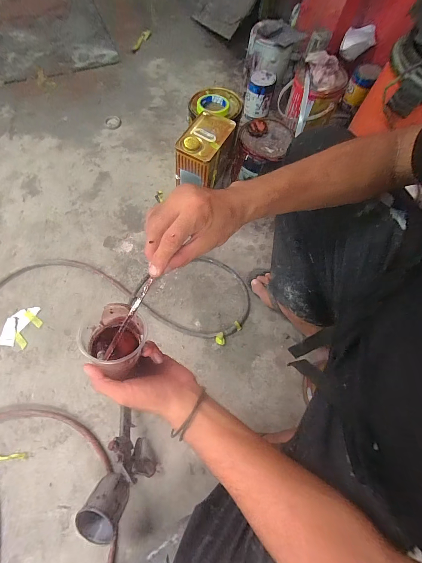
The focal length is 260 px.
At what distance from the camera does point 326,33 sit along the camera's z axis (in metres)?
1.108

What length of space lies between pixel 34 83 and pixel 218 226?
1356 millimetres

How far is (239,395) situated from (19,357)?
1.933 ft

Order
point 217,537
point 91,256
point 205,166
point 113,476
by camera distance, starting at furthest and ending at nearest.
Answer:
point 91,256 > point 205,166 > point 113,476 > point 217,537

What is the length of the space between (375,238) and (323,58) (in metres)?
0.772

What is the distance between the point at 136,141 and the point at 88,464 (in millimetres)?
1048

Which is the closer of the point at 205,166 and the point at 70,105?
the point at 205,166

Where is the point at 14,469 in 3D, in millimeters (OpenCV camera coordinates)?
(-453, 430, 576)

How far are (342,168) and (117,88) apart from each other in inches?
47.27

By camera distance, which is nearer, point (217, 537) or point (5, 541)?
point (217, 537)

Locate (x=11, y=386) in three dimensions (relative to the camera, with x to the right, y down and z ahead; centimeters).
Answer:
(-51.1, 26.7, 63.5)

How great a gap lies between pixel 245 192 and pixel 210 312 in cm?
48.0

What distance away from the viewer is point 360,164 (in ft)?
1.148

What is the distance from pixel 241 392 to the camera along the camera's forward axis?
27.70 inches

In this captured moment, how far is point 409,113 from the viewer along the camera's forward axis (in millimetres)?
742

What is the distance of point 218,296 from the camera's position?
0.792 metres

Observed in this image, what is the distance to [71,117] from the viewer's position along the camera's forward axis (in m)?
1.049

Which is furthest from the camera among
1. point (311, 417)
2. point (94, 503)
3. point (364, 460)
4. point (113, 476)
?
point (113, 476)

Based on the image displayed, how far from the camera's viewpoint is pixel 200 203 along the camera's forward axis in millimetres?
282

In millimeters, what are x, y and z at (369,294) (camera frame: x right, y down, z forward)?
(230, 18, 410)

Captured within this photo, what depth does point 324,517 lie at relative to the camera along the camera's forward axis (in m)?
0.252

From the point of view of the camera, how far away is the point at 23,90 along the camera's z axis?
3.458ft

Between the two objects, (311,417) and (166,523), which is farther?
(166,523)
